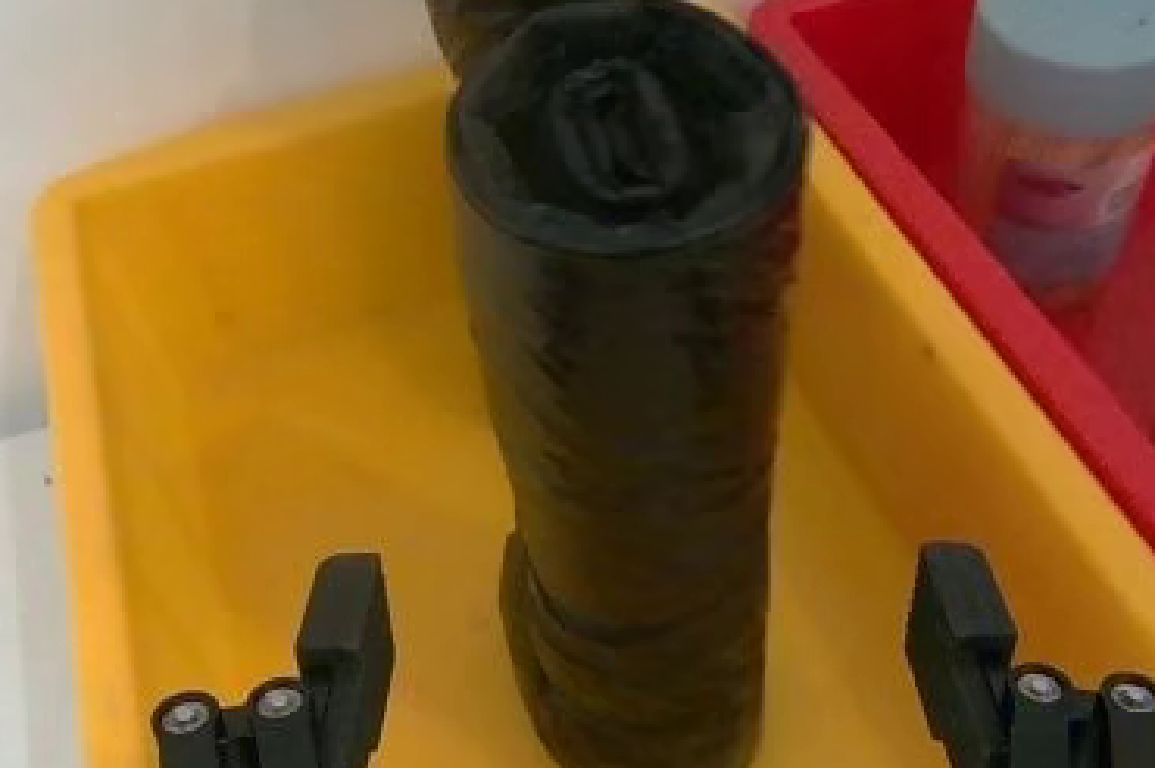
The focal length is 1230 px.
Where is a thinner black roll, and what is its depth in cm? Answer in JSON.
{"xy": [625, 142], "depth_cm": 14.3}
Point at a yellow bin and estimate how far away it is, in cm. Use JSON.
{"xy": [257, 351], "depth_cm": 34.6}
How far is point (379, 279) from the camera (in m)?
0.344
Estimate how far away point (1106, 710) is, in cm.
14.5
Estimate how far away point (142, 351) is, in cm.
31.4
